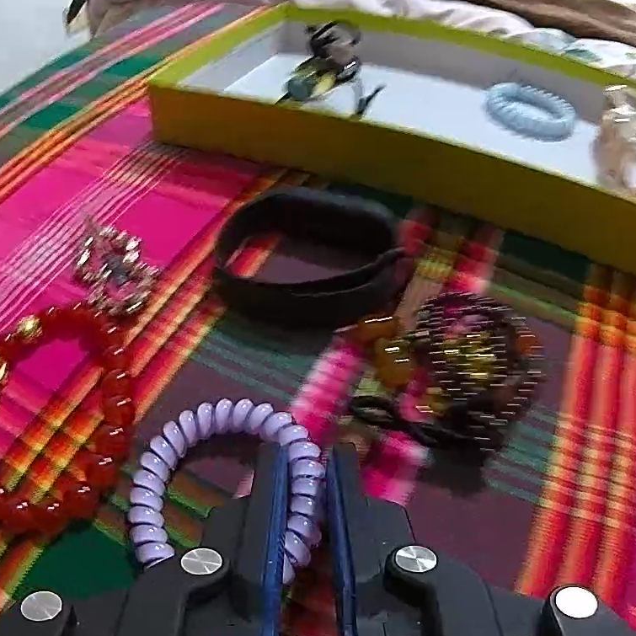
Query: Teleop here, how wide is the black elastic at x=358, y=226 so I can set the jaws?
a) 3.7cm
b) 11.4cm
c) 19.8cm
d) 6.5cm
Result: d) 6.5cm
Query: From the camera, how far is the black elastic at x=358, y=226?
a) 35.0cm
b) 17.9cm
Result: b) 17.9cm
